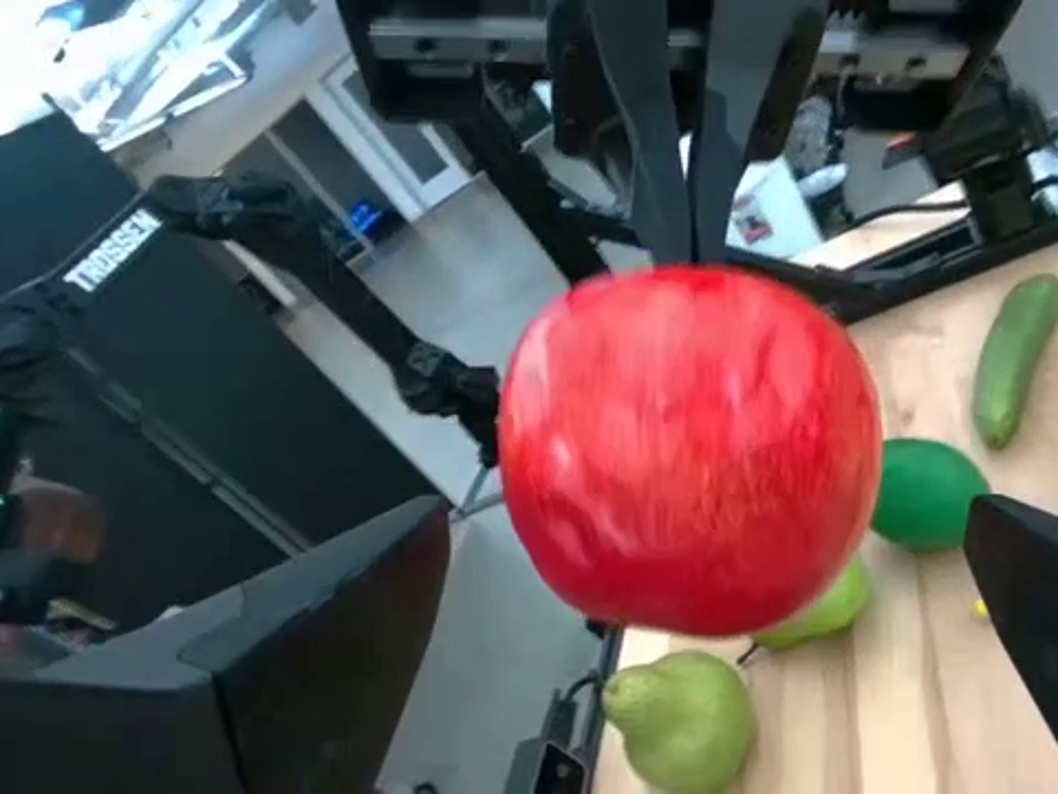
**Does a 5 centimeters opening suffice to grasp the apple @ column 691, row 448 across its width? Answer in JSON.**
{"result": false}

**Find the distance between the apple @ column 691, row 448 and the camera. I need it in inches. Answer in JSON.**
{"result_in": 4.5}

